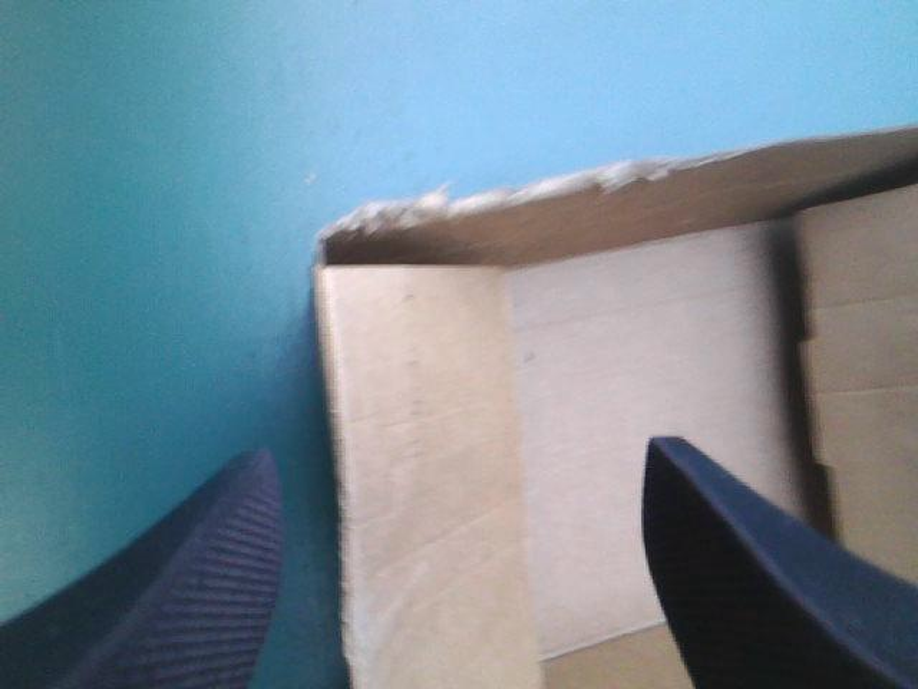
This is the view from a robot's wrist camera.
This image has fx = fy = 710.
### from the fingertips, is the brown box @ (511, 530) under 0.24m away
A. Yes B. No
A

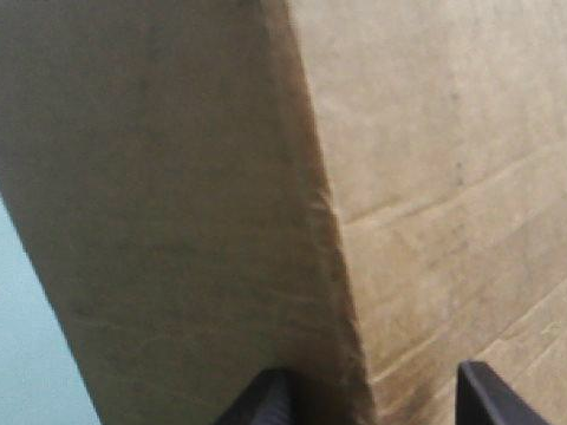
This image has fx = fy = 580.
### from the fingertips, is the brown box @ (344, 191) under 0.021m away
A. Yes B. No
B

